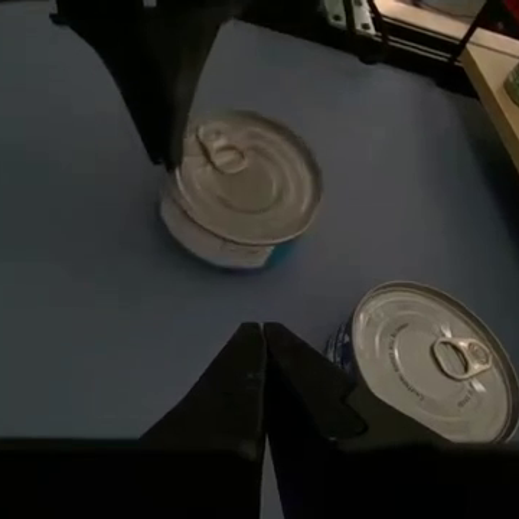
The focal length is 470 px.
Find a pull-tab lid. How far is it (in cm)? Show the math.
Position in the image: (250, 182)
Opposite edges: (182, 163), (321, 195)
Apparent span = √((321 - 182)² + (195 - 163)²) = 143 px
True span ≈ 7.2 cm
Depth = focal length · true span / apparent span = 470 · 7.2 / 143 = 23.7 cm
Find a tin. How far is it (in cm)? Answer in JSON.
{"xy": [414, 345], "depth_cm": 21.8}
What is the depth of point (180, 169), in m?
0.229
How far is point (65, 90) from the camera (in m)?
0.313
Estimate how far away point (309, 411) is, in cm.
6.6
